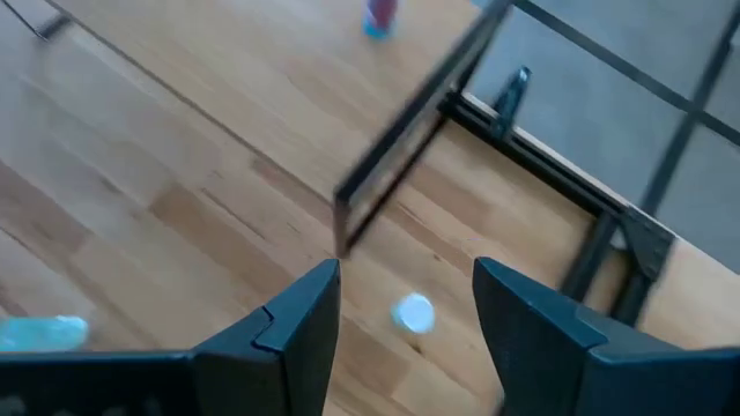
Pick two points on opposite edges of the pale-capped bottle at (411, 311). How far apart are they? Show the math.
Actual size ≈ 3.3 cm
Endpoints: (401, 299), (429, 332)
Size in the image = sqrt((429 - 401)^2 + (332 - 299)^2) = 43 px
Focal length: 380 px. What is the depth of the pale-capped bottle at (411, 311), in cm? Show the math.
Distance = focal length * actual size / size in the image = 380 * 3.3 / 43 = 29.2 cm
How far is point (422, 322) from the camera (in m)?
0.299
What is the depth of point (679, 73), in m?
1.679
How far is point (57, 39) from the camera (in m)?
0.401
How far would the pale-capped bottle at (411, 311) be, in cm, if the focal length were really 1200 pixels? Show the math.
Distance = focal length * actual size / size in the image = 1200 * 3.3 / 43 = 92.1 cm
